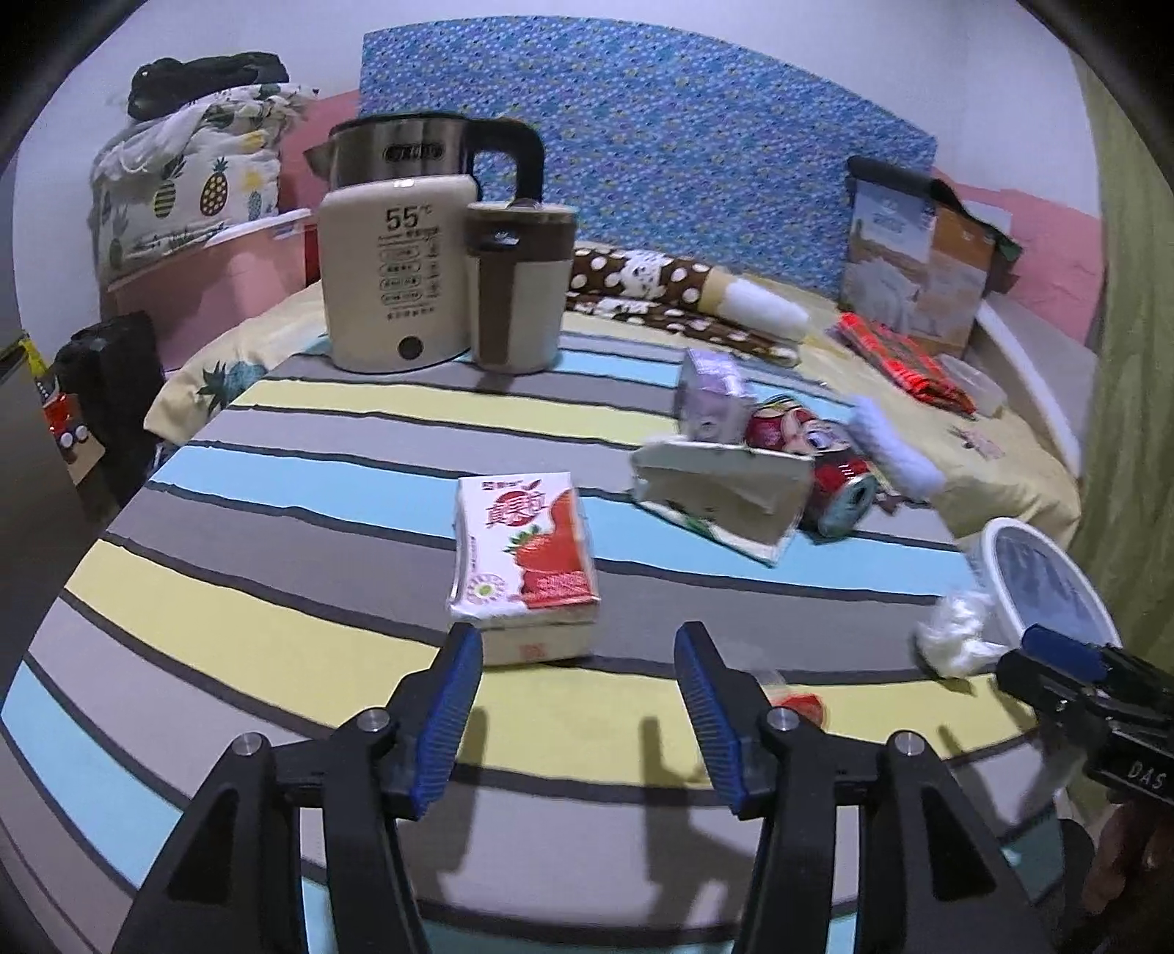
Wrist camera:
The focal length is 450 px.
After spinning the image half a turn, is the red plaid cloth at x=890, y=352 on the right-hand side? No.
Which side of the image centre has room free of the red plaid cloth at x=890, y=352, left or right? Left.
